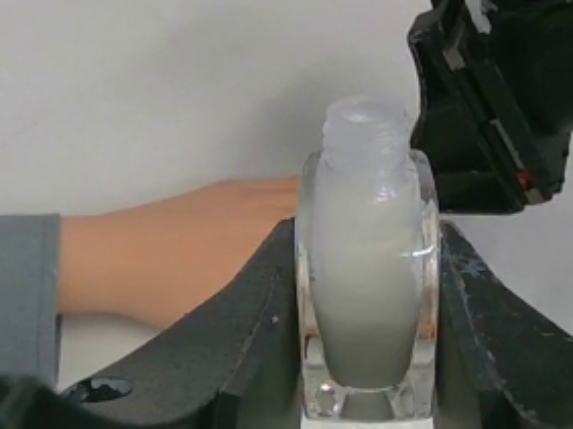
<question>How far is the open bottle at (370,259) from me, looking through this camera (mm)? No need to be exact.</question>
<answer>The camera is 114 mm from the open bottle at (370,259).</answer>
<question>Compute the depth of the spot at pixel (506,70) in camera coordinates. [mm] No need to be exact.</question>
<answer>I'd estimate 312 mm.</answer>
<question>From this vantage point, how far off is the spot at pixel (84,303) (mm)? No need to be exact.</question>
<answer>That's 380 mm.</answer>
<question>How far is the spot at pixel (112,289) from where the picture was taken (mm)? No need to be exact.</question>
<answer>Looks like 379 mm.</answer>
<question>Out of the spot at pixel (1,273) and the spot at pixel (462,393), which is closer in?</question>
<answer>the spot at pixel (462,393)</answer>
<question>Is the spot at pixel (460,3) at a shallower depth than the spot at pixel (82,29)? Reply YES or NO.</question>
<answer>YES</answer>
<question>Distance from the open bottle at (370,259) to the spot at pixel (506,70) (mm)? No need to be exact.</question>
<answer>The distance is about 222 mm.</answer>
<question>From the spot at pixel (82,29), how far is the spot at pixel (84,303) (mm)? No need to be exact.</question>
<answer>About 191 mm, straight-line.</answer>
